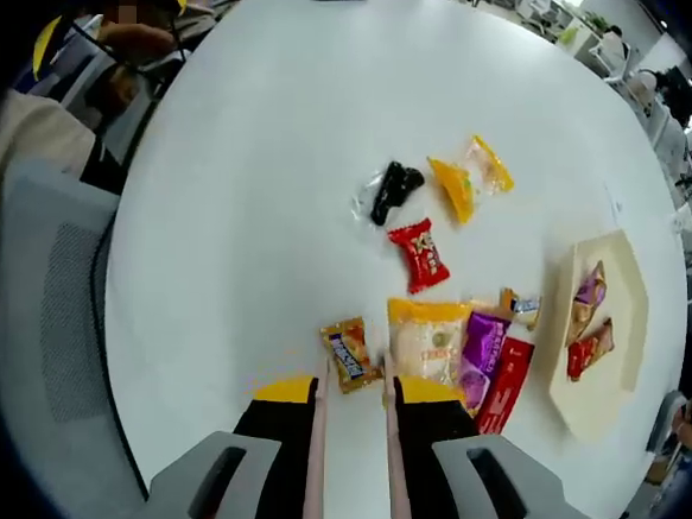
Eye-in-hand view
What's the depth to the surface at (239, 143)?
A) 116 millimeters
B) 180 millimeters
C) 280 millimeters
B)
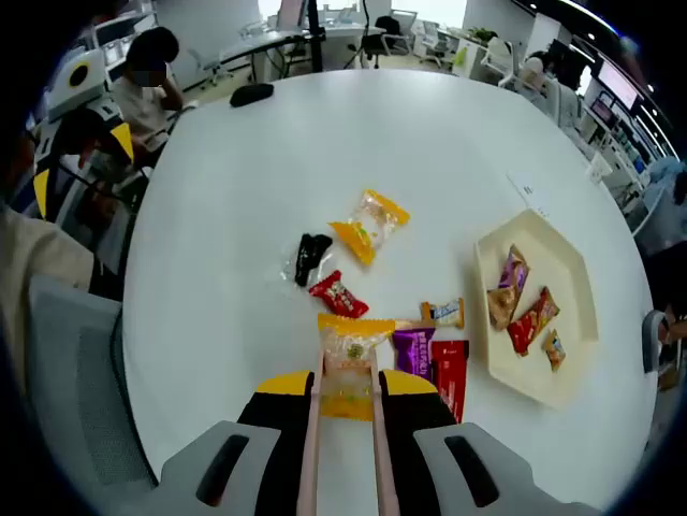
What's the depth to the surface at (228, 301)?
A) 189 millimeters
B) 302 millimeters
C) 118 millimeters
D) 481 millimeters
A)
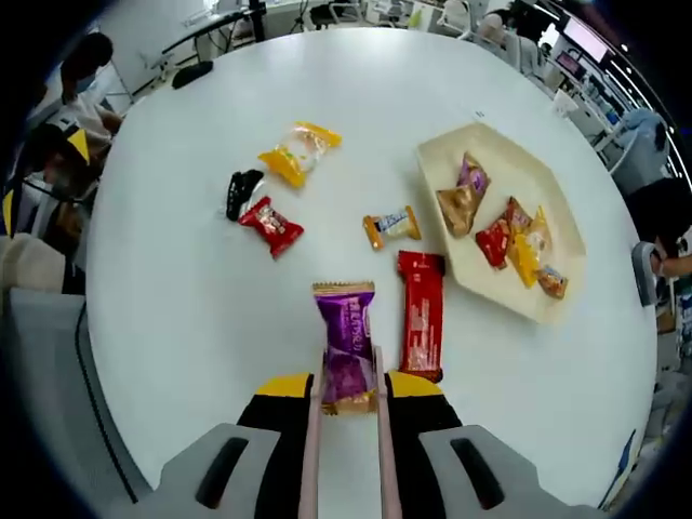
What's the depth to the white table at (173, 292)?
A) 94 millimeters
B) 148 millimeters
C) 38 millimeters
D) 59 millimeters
B)
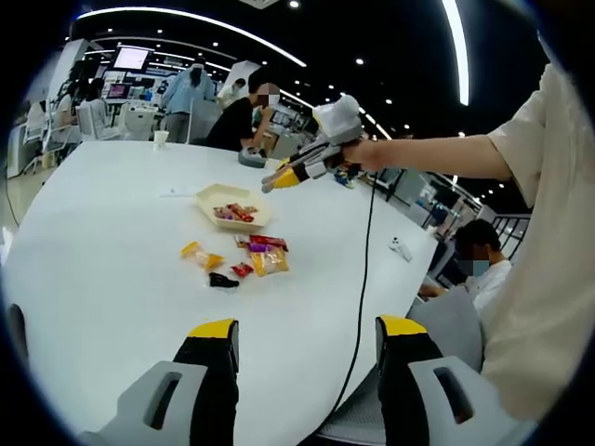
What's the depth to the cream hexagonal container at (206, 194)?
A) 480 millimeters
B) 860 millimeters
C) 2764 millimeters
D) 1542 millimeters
A)
